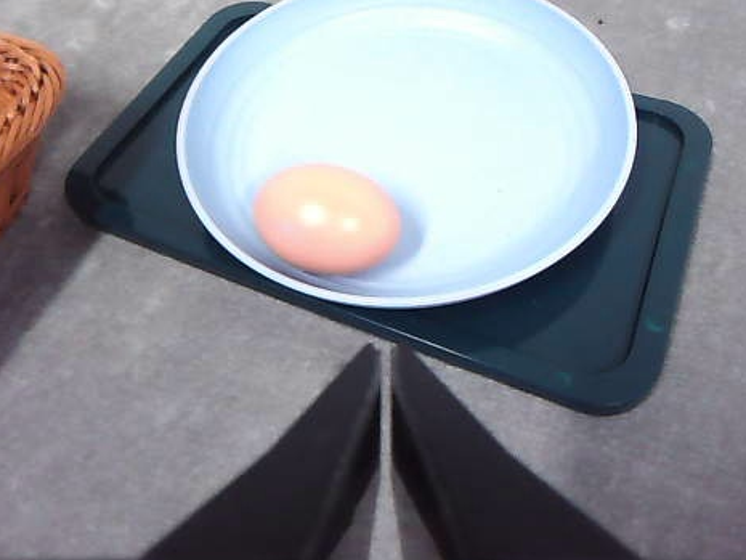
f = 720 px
More than 8 cm wide: is that true of the egg? True or false? Answer: False.
Between the black tray and the plate, which is further from where the shot was taken? Answer: plate
